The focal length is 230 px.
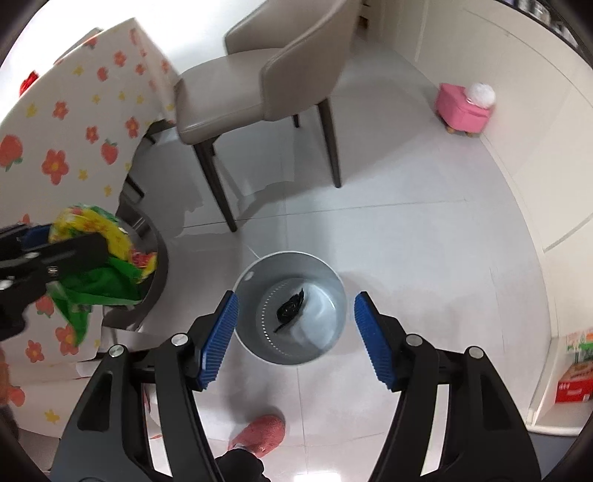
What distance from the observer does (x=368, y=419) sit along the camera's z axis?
0.51 m

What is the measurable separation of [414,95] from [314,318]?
1.51 metres

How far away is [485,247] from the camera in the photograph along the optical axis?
0.69 metres

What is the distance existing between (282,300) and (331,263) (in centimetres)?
20.2

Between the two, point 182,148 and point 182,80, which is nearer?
point 182,80

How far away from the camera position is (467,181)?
83.0 centimetres

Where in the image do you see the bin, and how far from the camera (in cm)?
(256, 276), 49.4 cm

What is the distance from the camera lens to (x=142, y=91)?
0.37 metres

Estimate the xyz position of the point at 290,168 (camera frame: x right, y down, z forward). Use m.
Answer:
(-0.026, -0.291, 0.920)

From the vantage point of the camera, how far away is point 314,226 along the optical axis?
0.79m

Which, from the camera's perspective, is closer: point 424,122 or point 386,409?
point 386,409

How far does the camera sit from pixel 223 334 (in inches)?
3.67

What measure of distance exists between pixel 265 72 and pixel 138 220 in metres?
0.78

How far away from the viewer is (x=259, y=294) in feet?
1.93

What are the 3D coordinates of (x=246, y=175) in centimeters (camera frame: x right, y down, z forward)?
(-21.3, -26.9, 92.8)

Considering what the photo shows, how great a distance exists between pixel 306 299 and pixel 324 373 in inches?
9.40

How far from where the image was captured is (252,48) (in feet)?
1.90

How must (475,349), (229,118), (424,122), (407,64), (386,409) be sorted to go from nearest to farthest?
(475,349), (229,118), (386,409), (424,122), (407,64)
